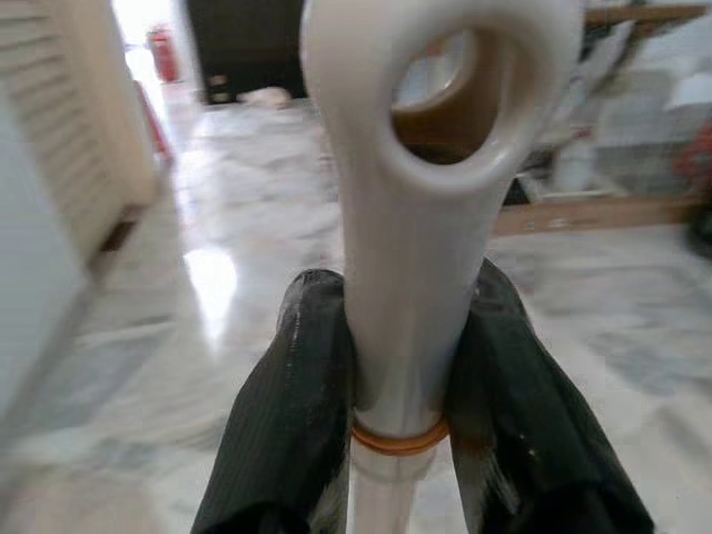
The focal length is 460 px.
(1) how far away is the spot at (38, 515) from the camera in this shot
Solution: 84.3 cm
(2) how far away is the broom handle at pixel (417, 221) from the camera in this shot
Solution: 6.0 cm
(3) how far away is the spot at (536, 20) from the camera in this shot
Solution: 7.2 cm
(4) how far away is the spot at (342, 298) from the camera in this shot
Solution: 7.8 cm
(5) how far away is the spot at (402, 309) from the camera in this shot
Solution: 6.8 cm
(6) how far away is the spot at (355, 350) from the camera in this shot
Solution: 7.6 cm
